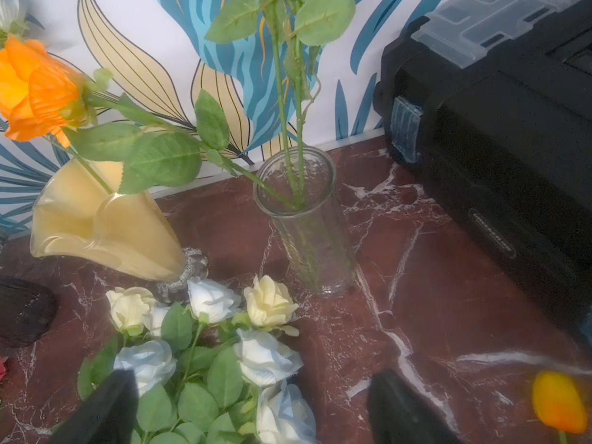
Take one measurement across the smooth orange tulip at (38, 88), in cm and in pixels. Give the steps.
Real size ≈ 5.3 cm
Edges: (8, 126), (60, 62)
Size in pixels = √((60 - 8)² + (126 - 62)²) = 82 px
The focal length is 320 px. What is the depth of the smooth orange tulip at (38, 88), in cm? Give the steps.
Distance = focal length × real size / size in pixels = 320 × 5.3 / 82 = 20.7 cm
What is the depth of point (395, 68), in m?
0.37
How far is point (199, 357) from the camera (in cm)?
42.6
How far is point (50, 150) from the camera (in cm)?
60.6
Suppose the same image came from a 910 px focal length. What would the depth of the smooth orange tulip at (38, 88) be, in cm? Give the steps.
Distance = focal length × real size / size in pixels = 910 × 5.3 / 82 = 58.8 cm
